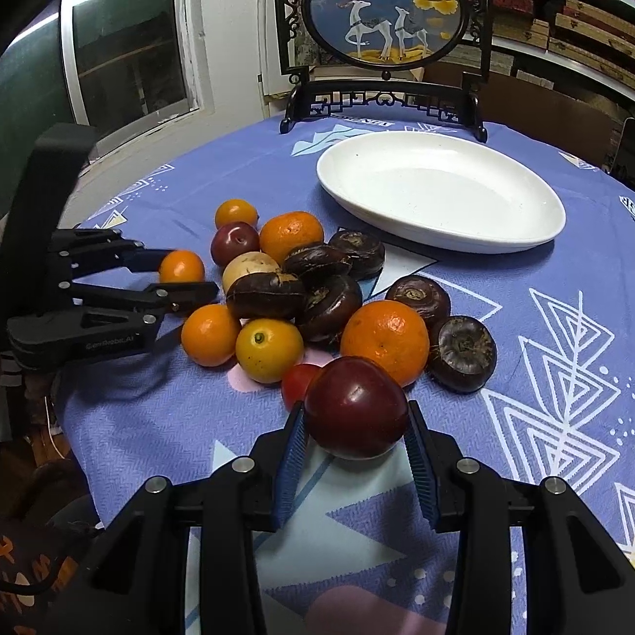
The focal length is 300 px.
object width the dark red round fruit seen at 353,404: 4 cm
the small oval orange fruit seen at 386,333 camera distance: 14 cm
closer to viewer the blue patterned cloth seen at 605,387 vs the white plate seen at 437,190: The blue patterned cloth
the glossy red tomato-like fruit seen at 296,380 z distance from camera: 13 cm
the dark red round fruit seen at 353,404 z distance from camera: 10 cm
